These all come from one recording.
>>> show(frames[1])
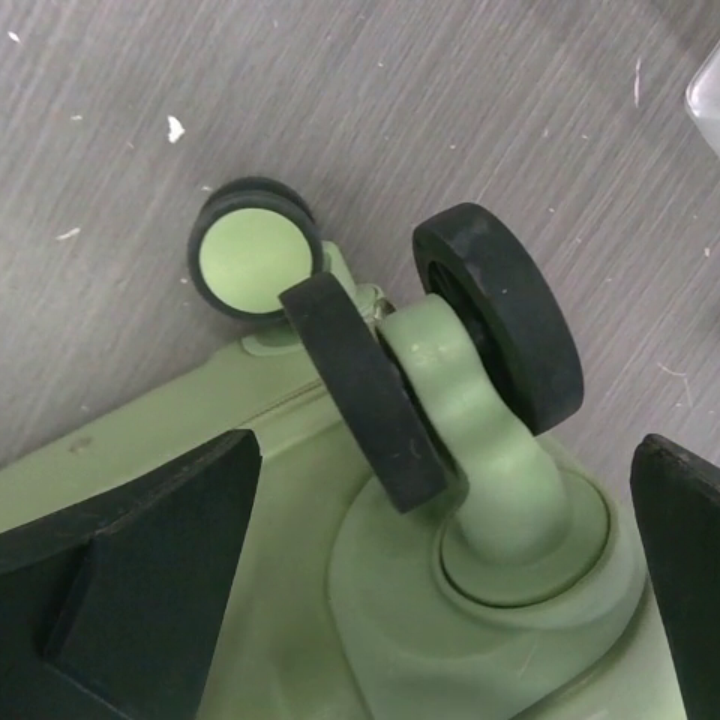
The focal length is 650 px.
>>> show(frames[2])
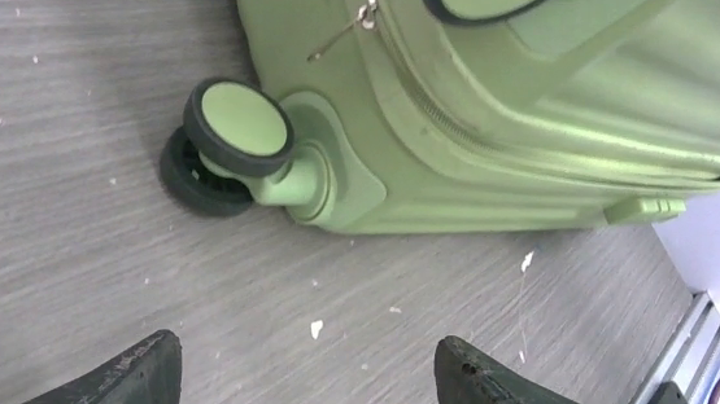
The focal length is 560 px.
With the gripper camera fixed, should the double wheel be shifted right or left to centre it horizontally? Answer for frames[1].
Left.
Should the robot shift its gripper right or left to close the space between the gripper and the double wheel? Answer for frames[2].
Left.
